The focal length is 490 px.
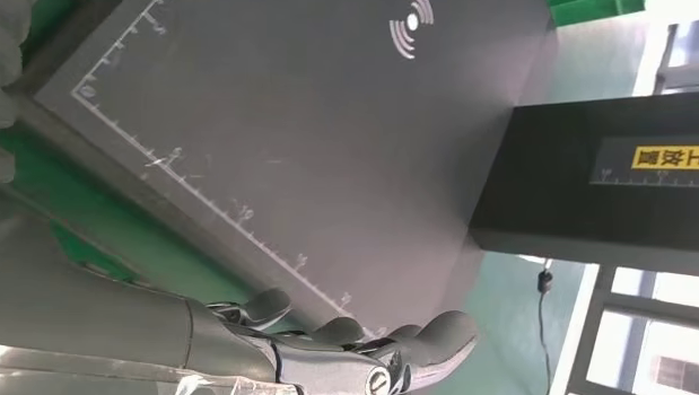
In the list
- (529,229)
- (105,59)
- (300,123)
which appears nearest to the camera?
(105,59)

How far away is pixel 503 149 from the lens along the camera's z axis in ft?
1.505

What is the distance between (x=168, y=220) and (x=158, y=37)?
0.084 m

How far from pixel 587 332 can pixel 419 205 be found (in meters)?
3.070

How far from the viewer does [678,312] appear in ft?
9.306

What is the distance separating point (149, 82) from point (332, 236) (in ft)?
0.466

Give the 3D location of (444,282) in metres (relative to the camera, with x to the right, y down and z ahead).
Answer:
(0.080, 0.072, 0.409)

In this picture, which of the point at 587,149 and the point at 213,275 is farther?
the point at 587,149

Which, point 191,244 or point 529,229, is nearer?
point 191,244

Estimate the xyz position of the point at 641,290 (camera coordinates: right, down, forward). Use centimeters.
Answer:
(179.2, 57.2, 296.0)

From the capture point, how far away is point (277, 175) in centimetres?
27.3

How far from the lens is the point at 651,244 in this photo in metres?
0.343

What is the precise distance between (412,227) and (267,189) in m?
0.142

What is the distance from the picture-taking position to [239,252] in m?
0.257

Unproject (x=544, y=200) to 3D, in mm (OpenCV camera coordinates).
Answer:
(161, 3, 402)

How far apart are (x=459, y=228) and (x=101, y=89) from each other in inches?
12.00

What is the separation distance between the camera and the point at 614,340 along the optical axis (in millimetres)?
2908

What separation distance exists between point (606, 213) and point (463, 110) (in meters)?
0.140

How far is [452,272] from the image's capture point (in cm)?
41.9

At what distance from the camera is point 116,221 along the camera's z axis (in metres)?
0.226

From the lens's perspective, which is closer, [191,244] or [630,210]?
[191,244]

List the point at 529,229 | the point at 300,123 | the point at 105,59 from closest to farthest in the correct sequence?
the point at 105,59 → the point at 300,123 → the point at 529,229

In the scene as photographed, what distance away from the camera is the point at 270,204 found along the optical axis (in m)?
0.270
